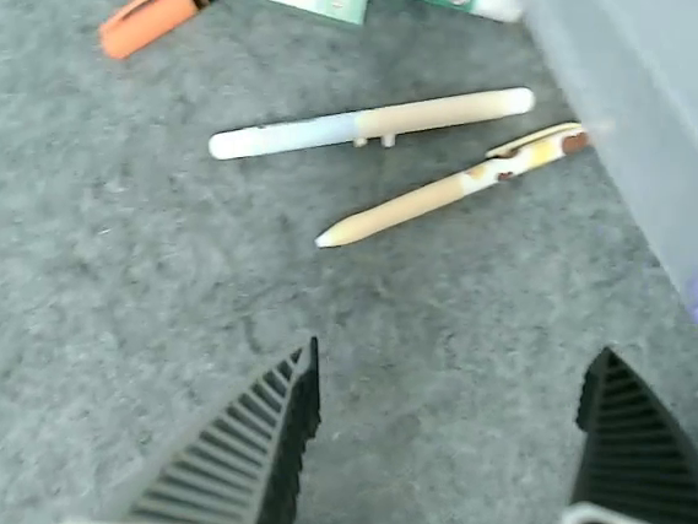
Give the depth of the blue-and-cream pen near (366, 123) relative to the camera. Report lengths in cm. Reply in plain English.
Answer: Relative to the camera, the blue-and-cream pen near (366, 123) sits at a depth of 22cm.
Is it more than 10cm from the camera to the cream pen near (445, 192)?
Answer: yes
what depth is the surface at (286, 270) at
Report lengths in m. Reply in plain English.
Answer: The camera sees the surface at (286, 270) at a depth of 0.23m.
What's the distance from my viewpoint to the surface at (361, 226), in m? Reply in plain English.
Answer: The z-distance from the camera to the surface at (361, 226) is 0.23m.
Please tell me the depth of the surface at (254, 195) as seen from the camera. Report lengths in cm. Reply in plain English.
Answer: From the lens, the surface at (254, 195) is about 22cm away.
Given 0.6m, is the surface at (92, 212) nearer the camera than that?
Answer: yes
